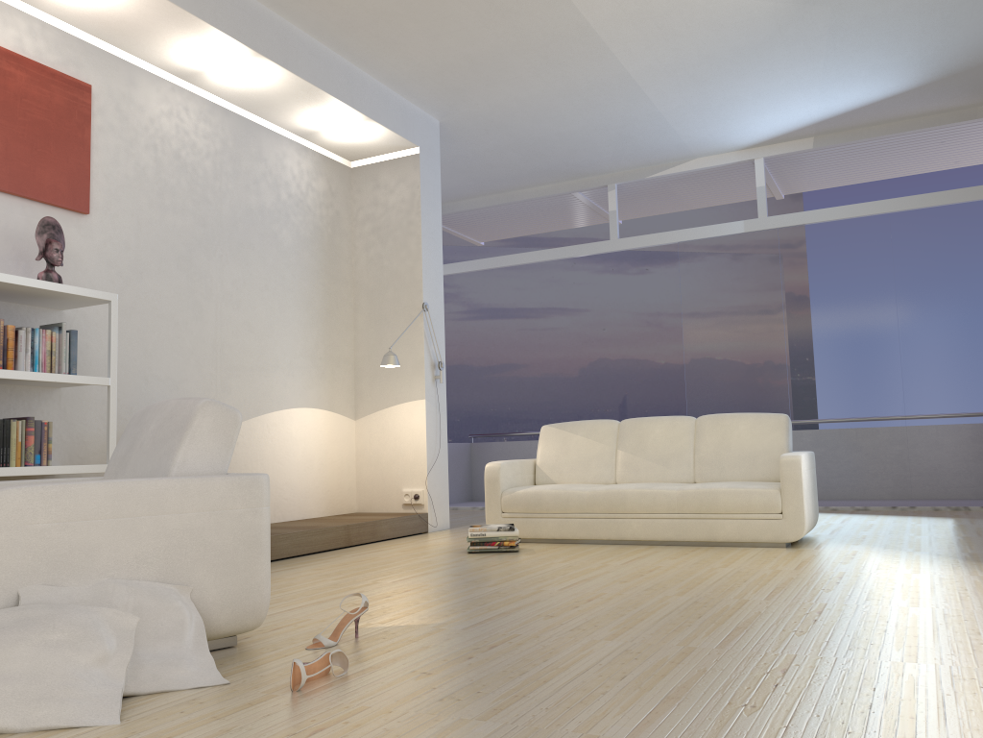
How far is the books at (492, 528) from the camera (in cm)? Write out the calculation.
Opposite edges: (469, 529), (515, 527)
True size ≈ 29.8 cm
Apparent size = sqrt((515 - 469)^2 + (529 - 527)^2) = 46 px
Focal length ≈ 850 px
Depth = focal length * true size / apparent size = 850 * 29.8 / 46 = 550.7 cm
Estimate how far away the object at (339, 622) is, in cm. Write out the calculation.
Opposite edges: (359, 592), (316, 649)
True size ≈ 24.3 cm
Apparent size = sqrt((359 - 316)^2 + (649 - 592)^2) = 71 px
Depth = focal length * true size / apparent size = 850 * 24.3 / 71 = 290.9 cm
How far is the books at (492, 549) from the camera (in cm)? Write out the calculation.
Opposite edges: (467, 549), (518, 549)
True size ≈ 32.7 cm
Apparent size = 518 - 467 = 51 px
Depth = focal length * true size / apparent size = 850 * 32.7 / 51 = 545.0 cm
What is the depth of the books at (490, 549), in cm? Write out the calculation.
Opposite edges: (467, 548), (519, 548)
True size ≈ 33.6 cm
Apparent size = 519 - 467 = 52 px
Depth = focal length * true size / apparent size = 850 * 33.6 / 52 = 549.2 cm
